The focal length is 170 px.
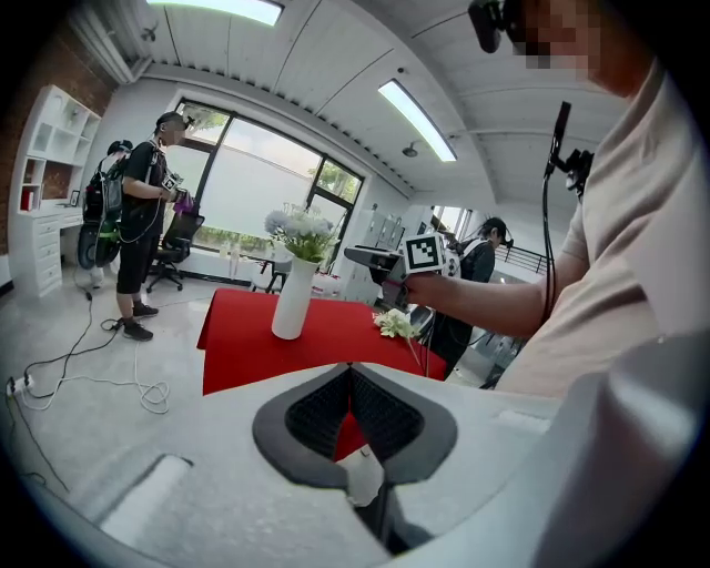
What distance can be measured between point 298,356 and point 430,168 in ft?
11.016

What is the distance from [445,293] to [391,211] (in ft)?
12.125

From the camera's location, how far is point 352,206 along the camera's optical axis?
3.365 metres

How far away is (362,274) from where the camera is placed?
317.5cm

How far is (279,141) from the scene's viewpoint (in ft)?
7.241

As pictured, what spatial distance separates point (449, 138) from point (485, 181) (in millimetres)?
1002

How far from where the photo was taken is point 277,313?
442mm

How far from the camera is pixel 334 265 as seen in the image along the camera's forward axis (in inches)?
138.12

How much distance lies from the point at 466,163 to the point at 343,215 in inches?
95.55

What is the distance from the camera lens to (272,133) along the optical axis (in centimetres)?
209.0

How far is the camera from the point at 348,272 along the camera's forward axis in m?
3.082

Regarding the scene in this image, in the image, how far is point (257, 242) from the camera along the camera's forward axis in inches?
105.62

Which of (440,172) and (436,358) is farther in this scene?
(440,172)

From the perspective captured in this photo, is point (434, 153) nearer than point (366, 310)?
No

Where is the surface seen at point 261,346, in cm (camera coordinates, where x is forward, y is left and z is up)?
(38.9, 23.3, -16.9)

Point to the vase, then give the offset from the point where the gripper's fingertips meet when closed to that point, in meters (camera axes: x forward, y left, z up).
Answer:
[294,301], offset (0.328, 0.161, 0.001)

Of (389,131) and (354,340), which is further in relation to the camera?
(389,131)

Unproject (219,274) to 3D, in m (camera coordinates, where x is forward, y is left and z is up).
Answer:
(2.182, 2.022, 0.108)
